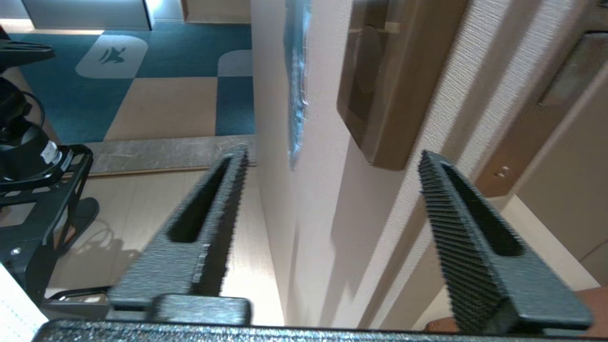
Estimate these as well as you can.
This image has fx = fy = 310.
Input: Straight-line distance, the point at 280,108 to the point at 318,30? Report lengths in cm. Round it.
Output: 28
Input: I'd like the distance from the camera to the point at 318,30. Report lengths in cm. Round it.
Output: 30
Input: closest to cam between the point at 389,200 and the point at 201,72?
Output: point at 389,200
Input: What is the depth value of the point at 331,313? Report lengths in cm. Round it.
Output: 38
